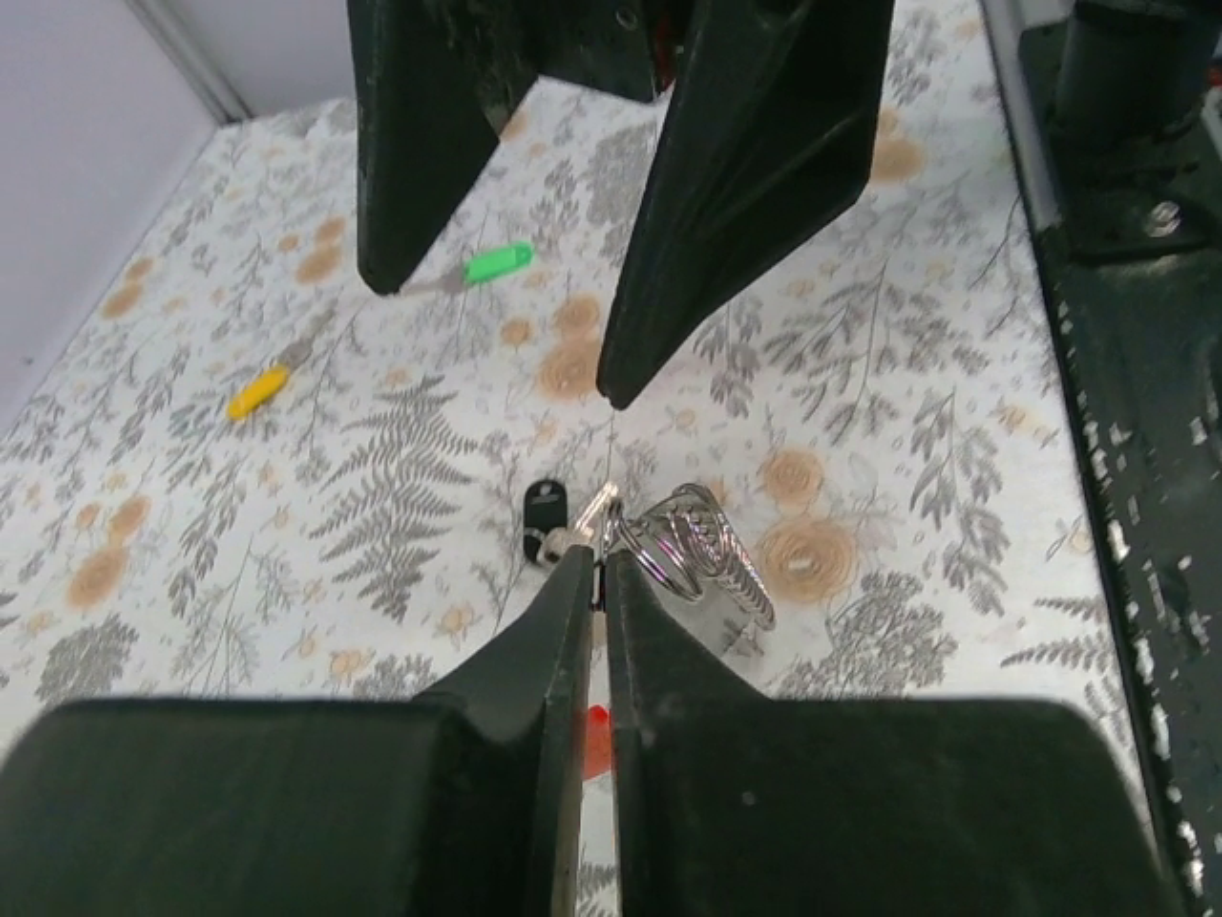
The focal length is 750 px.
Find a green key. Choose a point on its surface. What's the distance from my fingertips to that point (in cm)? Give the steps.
Where the fingertips would meet: pixel (596, 561), depth ≈ 14.9 cm
Green key: pixel (499, 262), depth ≈ 48.5 cm
Forward = object depth - fingertip depth = 48.5 - 14.9 = 33.6 cm
Right of the fingertips ≈ -7.2 cm
Down from the fingertips ≈ -15.3 cm
Total distance = √(forward² + right² + down²) = √(33.6² + (-7.2)² + (-15.3)²) = 37.6 cm
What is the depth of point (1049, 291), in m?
0.350
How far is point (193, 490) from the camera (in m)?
0.456
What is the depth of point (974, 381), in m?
0.335
